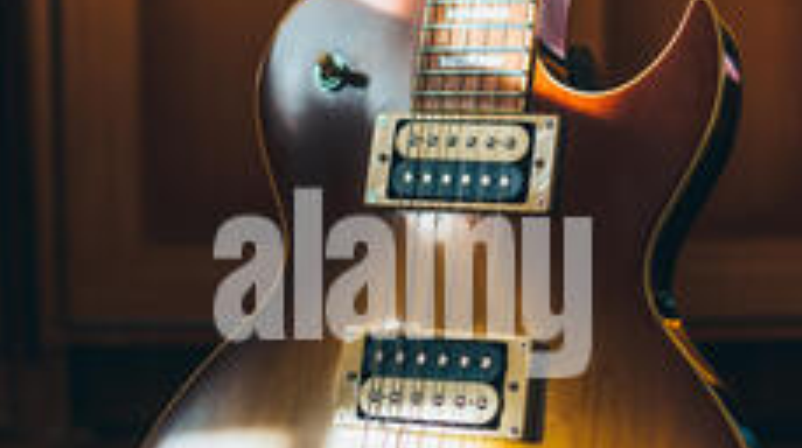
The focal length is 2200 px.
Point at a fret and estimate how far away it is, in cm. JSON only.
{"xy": [471, 89], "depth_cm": 119.4}
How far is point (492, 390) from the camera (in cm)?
114.3
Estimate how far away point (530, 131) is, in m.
1.168
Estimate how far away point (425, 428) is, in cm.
115.2
